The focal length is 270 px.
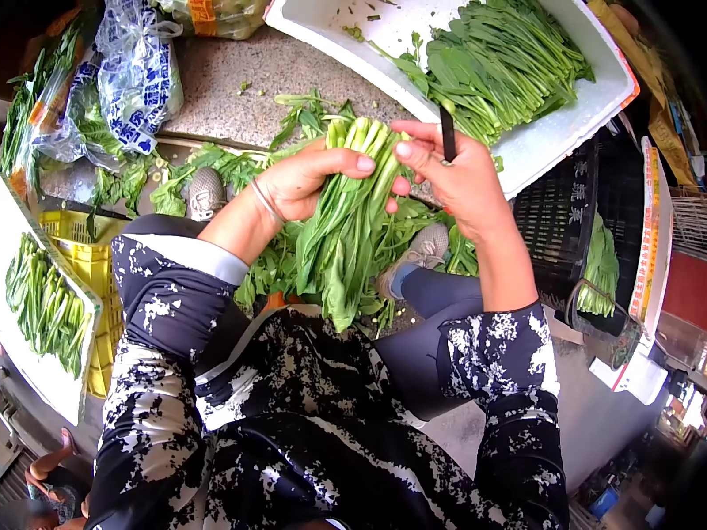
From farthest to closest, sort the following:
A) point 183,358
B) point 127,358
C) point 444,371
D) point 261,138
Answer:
point 261,138 → point 444,371 → point 183,358 → point 127,358

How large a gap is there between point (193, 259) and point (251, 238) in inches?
2.33

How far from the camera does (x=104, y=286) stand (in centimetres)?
37.2

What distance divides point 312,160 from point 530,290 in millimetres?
229

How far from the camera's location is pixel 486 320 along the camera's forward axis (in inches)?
10.38

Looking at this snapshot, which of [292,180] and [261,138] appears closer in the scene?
[292,180]

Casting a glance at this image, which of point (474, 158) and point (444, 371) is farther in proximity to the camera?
point (444, 371)

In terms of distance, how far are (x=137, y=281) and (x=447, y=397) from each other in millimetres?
409

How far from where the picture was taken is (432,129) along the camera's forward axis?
22.2 cm

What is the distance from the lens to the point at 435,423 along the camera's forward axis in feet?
3.335

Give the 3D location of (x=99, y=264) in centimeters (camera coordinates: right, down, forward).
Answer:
(-48.4, -0.7, 35.2)

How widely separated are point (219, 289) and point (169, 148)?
0.636 meters

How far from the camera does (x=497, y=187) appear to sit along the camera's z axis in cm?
20.4

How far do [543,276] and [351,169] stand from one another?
52.2 centimetres

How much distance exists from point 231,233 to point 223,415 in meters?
0.269

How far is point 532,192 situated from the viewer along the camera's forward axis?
57.8cm

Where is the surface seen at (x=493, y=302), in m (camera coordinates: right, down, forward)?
(0.142, 0.036, 0.246)

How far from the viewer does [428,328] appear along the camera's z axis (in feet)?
1.285

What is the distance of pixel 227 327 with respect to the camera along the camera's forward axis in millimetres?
323

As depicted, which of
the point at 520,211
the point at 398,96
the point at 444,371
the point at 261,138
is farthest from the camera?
the point at 520,211

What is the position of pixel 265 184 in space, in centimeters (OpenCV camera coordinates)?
(-7.8, -7.4, 23.1)

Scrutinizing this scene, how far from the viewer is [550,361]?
0.232 m

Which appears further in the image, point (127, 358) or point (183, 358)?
point (183, 358)
